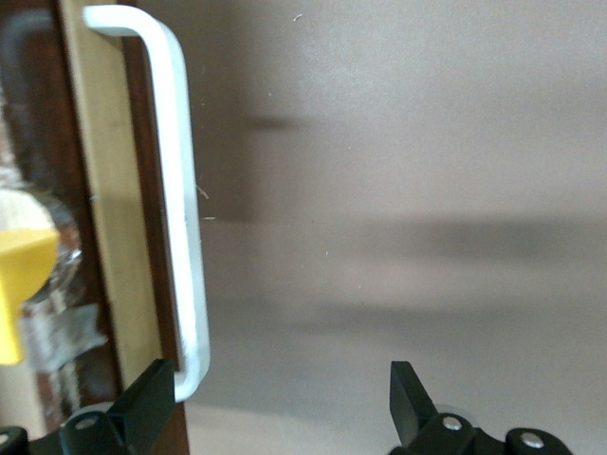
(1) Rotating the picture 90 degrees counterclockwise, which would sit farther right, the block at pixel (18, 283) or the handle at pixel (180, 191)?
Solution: The block
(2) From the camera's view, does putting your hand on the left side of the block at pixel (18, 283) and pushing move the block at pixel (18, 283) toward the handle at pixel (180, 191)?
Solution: Yes
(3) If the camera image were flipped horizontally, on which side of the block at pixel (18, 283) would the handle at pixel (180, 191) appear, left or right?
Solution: Left
